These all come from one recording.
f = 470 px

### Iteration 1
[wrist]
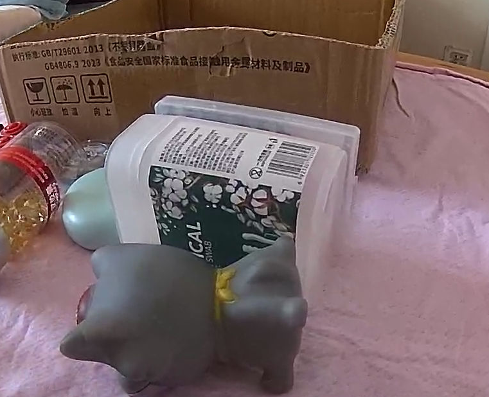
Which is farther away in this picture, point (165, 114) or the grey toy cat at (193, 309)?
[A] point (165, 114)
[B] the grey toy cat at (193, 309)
A

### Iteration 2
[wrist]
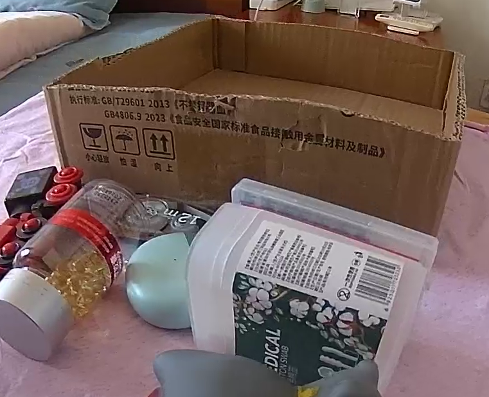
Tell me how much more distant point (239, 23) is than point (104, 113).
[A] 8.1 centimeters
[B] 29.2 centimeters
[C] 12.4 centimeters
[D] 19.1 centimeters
D
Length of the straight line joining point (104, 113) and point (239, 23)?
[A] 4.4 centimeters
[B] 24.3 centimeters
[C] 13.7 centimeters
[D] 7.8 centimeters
B
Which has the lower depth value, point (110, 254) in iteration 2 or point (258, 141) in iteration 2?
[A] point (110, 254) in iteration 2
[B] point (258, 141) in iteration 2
A
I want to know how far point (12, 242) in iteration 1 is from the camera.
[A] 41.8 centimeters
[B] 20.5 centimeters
B
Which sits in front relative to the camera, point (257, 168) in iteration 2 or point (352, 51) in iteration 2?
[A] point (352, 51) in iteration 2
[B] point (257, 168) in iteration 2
B
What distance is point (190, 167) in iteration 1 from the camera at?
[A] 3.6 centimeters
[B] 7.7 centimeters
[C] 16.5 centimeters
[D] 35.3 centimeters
C
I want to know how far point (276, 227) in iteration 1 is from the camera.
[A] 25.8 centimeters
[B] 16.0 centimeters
B
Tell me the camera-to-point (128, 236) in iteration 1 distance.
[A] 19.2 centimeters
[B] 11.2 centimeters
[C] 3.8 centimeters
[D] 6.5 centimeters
A
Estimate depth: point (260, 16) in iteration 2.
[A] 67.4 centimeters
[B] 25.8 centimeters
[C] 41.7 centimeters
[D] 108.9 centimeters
D
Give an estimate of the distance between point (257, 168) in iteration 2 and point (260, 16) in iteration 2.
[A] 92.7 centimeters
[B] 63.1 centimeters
A
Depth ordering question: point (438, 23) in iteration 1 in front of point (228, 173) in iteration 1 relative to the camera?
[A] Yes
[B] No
B
